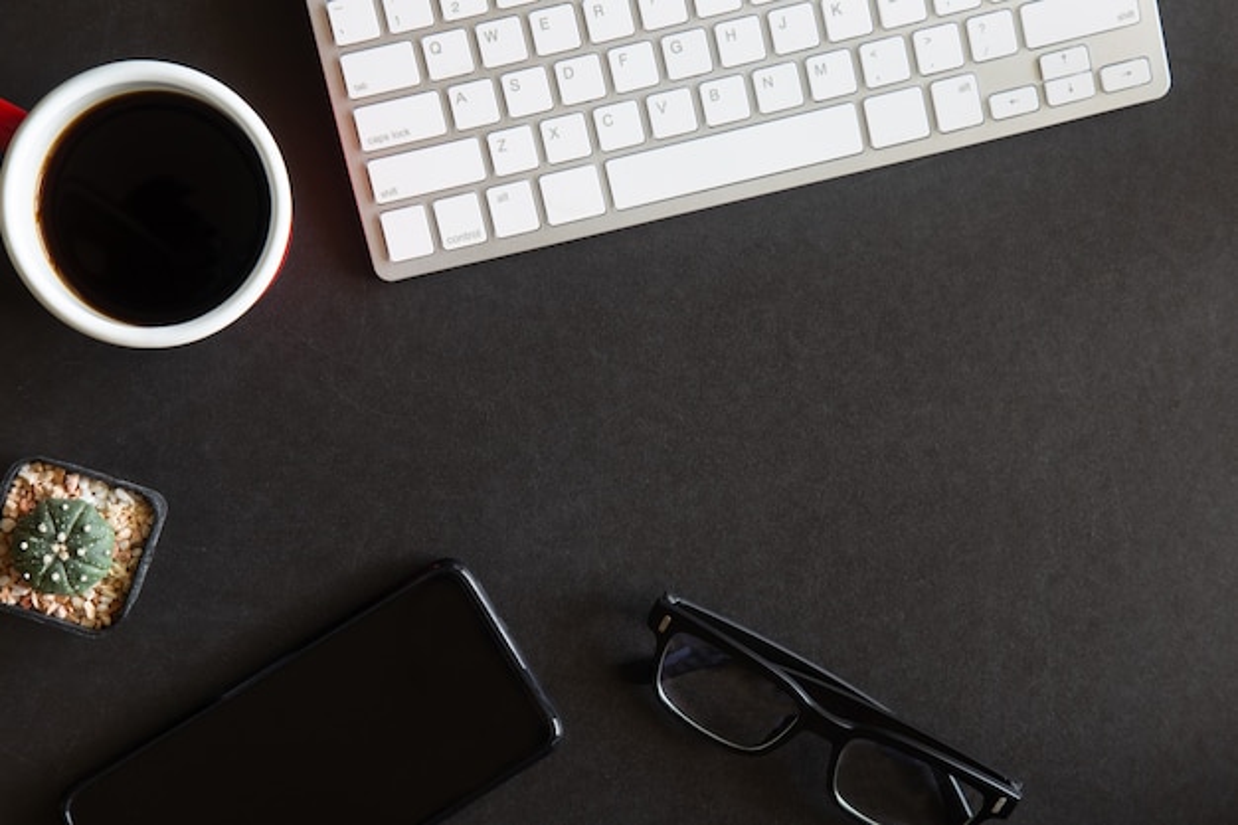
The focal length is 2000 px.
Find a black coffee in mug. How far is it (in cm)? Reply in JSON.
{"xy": [155, 208], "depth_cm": 66.7}
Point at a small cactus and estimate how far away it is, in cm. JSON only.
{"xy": [64, 547], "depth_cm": 66.6}
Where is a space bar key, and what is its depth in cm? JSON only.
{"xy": [734, 157], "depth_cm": 68.8}
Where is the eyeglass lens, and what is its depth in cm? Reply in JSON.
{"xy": [722, 693], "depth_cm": 72.8}
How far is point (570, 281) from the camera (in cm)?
70.8
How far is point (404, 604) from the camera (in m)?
0.70
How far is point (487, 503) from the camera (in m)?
0.71
